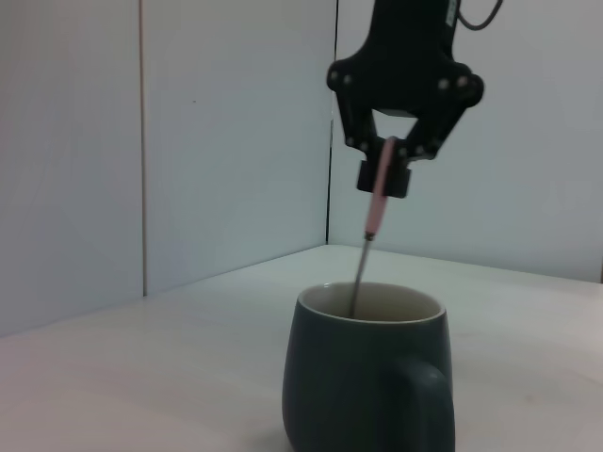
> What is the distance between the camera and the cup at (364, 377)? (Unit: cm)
approximately 26.5 cm
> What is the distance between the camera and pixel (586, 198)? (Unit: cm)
approximately 77.6 cm
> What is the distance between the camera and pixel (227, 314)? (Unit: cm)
approximately 57.2 cm
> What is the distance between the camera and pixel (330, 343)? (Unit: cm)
approximately 27.2 cm
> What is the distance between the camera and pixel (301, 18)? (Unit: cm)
approximately 82.6 cm
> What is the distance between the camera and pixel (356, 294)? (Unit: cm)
approximately 33.9 cm
